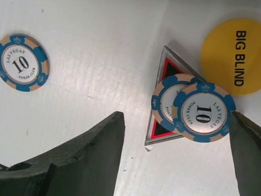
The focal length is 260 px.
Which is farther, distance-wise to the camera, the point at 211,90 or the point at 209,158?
the point at 209,158

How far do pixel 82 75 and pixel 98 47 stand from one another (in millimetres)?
23

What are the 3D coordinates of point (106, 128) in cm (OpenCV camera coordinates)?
(-1.0, 1.3, 11.6)

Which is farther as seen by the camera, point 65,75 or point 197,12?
point 65,75

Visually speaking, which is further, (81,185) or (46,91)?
(46,91)

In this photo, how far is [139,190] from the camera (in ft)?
0.679

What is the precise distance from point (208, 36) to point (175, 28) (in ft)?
0.069

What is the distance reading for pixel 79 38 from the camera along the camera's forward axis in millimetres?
176

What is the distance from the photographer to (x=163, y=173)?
0.639 ft

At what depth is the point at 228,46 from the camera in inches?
5.74

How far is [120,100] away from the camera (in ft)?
0.603

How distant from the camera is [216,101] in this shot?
5.64 inches

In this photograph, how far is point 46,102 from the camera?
20.2 centimetres

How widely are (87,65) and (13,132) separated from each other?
8.8 centimetres

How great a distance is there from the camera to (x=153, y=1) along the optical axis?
15.3 centimetres

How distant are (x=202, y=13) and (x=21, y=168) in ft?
0.399

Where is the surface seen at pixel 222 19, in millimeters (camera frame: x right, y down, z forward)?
(54, -47, 144)

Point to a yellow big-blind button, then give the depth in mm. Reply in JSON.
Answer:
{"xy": [240, 56], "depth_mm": 145}
